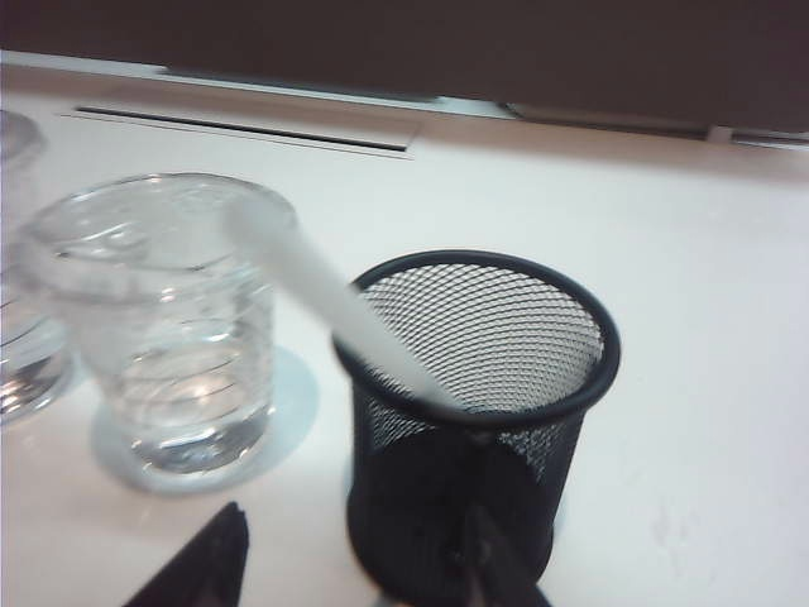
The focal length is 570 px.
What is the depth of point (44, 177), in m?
0.482
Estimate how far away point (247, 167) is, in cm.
51.8
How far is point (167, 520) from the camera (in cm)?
22.7
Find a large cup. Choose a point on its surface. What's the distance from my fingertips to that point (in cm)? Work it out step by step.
Where the fingertips would meet: at (358, 525), depth ≈ 9.6 cm
Large cup: at (135, 259), depth ≈ 18.1 cm
Ahead = object depth - fingertip depth = 18.1 - 9.6 = 8.5 cm
Right of the fingertips ≈ -7.7 cm
Down from the fingertips ≈ -5.0 cm
Straight-line distance = √(ahead² + right² + down²) = √(8.5² + (-7.7)² + (-5.0)²) = 12.5 cm
